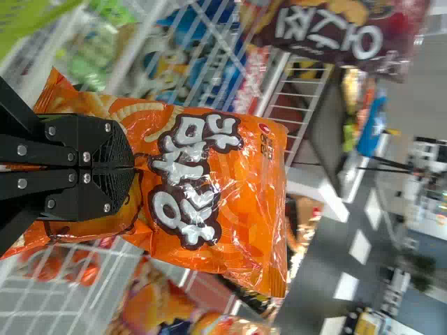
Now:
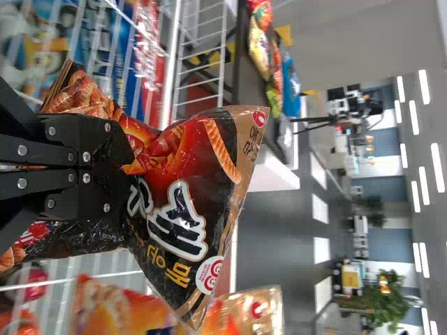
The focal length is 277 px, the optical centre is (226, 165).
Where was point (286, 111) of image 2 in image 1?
[360, 147]
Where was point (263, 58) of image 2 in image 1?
[354, 92]
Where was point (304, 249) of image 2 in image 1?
[327, 279]
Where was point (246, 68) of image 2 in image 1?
[333, 98]
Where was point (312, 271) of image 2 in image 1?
[328, 303]
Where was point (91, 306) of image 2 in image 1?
[145, 281]
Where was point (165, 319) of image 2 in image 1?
[189, 314]
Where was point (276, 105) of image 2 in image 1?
[350, 140]
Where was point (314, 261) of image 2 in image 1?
[334, 295]
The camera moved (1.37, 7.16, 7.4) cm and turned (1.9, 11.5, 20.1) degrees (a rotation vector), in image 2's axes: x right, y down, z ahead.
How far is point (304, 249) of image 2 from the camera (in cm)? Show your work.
Match in image 1: (327, 279)
Lens distortion: small
With the camera's turn undone = (327, 279) rotated by (-1.9, -11.5, -20.1) degrees = (302, 252)
Disparity in y = 252 - 249 = 3 px, too small to triangulate
Depth ≈ 463.4 cm
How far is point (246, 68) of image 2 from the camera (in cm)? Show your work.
Match in image 1: (333, 98)
Lens distortion: small
With the camera's turn undone = (333, 98) rotated by (-1.9, -11.5, -20.1) degrees = (248, 89)
Disparity in y = 89 - 68 = 21 px
Pixels from centre = 89 - 165 = -76 px
Depth = (focal length × move down - pixels from centre × move ahead) / disparity = (277 × 7.16 - (-76) × 7.4) / 21 = (1983.32 - (-562.4)) / 21 = 2545.72 / 21 = 121.2 cm
